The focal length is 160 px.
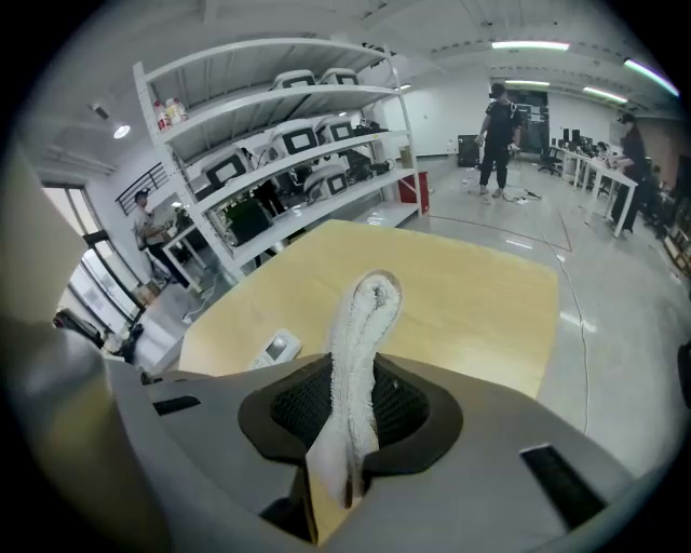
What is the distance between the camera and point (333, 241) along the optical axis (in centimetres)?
41.2

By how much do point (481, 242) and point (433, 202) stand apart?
1117mm

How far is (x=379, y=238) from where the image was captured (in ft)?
1.141

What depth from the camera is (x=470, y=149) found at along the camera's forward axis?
2955mm

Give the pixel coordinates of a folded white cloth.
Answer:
(362, 335)

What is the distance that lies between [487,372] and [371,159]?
2.298m

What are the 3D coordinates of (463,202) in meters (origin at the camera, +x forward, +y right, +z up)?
(1.893, 1.519, 0.990)

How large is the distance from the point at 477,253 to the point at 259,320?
0.388 m

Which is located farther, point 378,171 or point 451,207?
point 451,207

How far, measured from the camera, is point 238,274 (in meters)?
0.814

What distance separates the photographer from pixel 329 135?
3.342 ft

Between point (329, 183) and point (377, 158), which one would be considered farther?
point (377, 158)

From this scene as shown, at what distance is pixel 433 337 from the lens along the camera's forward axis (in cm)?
15.7

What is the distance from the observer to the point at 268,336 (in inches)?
9.23

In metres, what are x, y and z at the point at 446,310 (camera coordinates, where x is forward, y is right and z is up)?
(0.173, 0.109, -0.042)

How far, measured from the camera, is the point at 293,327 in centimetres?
23.4

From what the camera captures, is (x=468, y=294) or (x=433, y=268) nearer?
(x=468, y=294)

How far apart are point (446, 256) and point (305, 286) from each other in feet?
0.831
